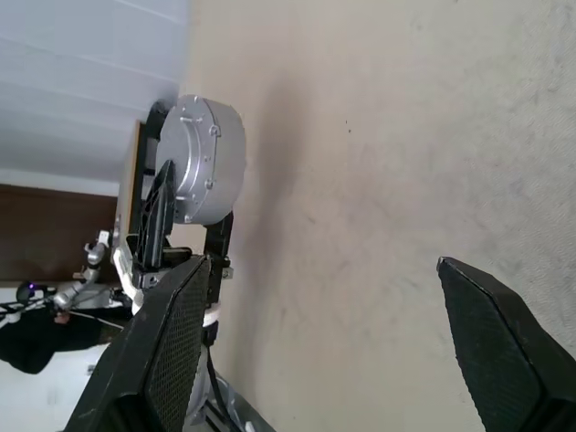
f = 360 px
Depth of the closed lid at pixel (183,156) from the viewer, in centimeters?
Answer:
I'd estimate 22.4 cm.
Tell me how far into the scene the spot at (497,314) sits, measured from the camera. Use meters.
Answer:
Somewhere near 0.075 m.
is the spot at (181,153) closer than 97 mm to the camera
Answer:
Nope
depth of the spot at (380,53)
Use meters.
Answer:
Somewhere near 0.205 m.
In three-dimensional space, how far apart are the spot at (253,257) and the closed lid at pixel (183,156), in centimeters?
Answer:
14.5 cm or so.
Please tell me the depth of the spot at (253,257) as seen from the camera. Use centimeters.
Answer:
Somewhere near 34.4 cm.
